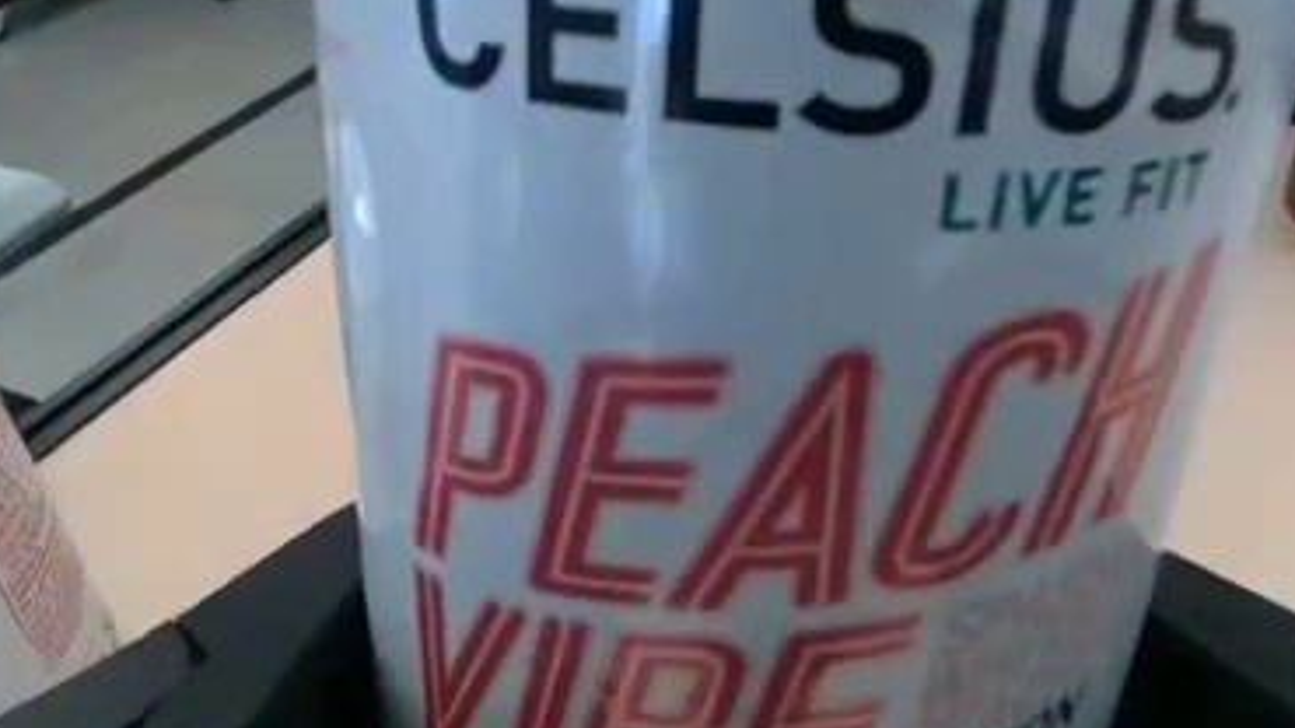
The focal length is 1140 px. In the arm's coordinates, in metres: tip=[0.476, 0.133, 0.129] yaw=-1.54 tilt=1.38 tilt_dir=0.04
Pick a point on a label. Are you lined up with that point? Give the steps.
Label: pixel (785, 456)
Spot straight below the gripper: below the image
Error right in the image ≈ 0.001 m
Error up in the image ≈ -0.036 m (measured in the arm's xy plane; from this camera angle, the point appears above the landing spot)
Image right, in the arm's axes = (cos(yaw), sin(yaw)) = (cos(-1.54), sin(-1.54)) = (0.031, -1.000)
Image up, in the arm's axes = (-sin(yaw), cos(yaw)) = (1.000, 0.031)
Move = error right · image right + error up · image up = 0.001 · (0.031, -1.000) + (-0.036) · (1.000, 0.031) = (-0.036, -0.002) m
New position = tip + move = (0.476, 0.133) + (-0.036, -0.002) = (0.440, 0.131) m
Length of the move = √((-0.036)² + (-0.002)²) = 0.036 m
Lined up (within 0.02 m)? 0.036 ≥ 0.02, so no
